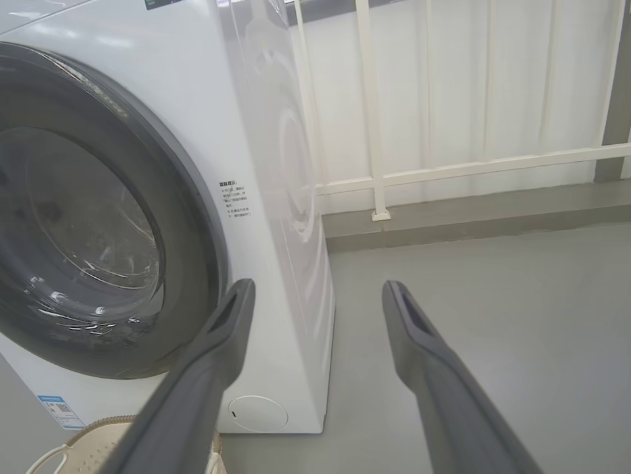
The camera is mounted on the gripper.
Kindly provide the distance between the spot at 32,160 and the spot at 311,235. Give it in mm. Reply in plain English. From the spot at 32,160 to the spot at 311,235 it is 451 mm.
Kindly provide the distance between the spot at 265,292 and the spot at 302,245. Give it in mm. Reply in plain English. From the spot at 265,292 to the spot at 302,245 it is 141 mm.
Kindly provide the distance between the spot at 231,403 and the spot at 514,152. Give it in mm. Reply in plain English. From the spot at 231,403 to the spot at 514,152 it is 1258 mm.
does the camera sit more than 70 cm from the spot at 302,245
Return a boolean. False
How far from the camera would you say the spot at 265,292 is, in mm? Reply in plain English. The spot at 265,292 appears at a camera distance of 442 mm.
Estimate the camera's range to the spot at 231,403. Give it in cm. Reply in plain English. The camera sees the spot at 231,403 at a depth of 54.9 cm.
